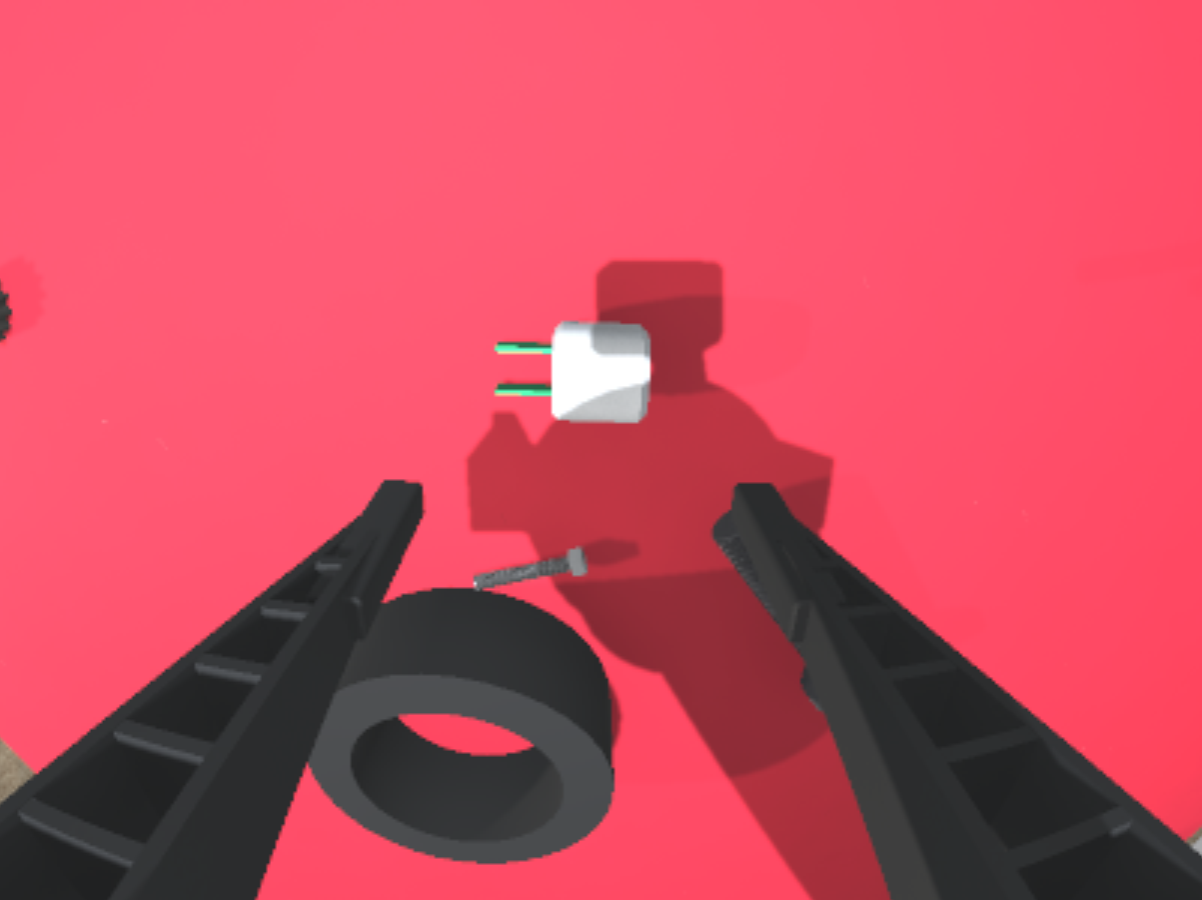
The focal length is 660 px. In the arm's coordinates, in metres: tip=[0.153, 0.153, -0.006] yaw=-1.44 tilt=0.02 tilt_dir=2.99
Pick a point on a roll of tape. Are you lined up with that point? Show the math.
Roll of tape: pixel (487, 679)
Where the gripper would land: (580, 390)
Offset right in the image ~ -0.026 m
Offset up in the image ~ -0.086 m
Image right, in the arm's axes = (cos(yaw), sin(yaw)) = (cos(-1.44), sin(-1.44)) = (0.130, -0.991)
Image up, in the arm's axes = (-sin(yaw), cos(yaw)) = (0.991, 0.130)
Move = offset right * image right + offset up * image up = -0.026 * (0.130, -0.991) + (-0.086) * (0.991, 0.130) = (-0.089, 0.015) m
Goal = tip + move = (0.153, 0.153) + (-0.089, 0.015) = (0.064, 0.168) m
Length of the move = sqrt((-0.089)**2 + 0.015**2) = 0.090 m
Lined up (within 0.02 m)? 0.090 >= 0.02, so no
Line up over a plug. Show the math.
Plug: pixel (592, 370)
Where the gripper would land: (580, 390)
Offset right in the image ~ 0.003 m
Offset up in the image ~ 0.006 m
Image right, in the arm's axes = (cos(yaw), sin(yaw)) = (cos(-1.44), sin(-1.44)) = (0.130, -0.991)
Image up, in the arm's axes = (-sin(yaw), cos(yaw)) = (0.991, 0.130)
Move = offset right * image right + offset up * image up = 0.003 * (0.130, -0.991) + 0.006 * (0.991, 0.130) = (0.006, -0.002) m
Goal = tip + move = (0.153, 0.153) + (0.006, -0.002) = (0.159, 0.151) m
Length of the move = sqrt(0.006**2 + (-0.002)**2) = 0.006 m
Lined up before the move (within 0.02 m)? 0.006 < 0.02, so yes
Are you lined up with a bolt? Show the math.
Bolt: pixel (535, 571)
Where the gripper would land: (580, 390)
Offset right in the image ~ -0.014 m
Offset up in the image ~ -0.071 m
Image right, in the arm's axes = (cos(yaw), sin(yaw)) = (cos(-1.44), sin(-1.44)) = (0.130, -0.991)
Image up, in the arm's axes = (-sin(yaw), cos(yaw)) = (0.991, 0.130)
Move = offset right * image right + offset up * image up = -0.014 * (0.130, -0.991) + (-0.071) * (0.991, 0.130) = (-0.072, 0.005) m
Goal = tip + move = (0.153, 0.153) + (-0.072, 0.005) = (0.081, 0.158) m
Length of the move = sqrt((-0.072)**2 + 0.005**2) = 0.072 m
Lined up (within 0.02 m)? 0.072 >= 0.02, so no
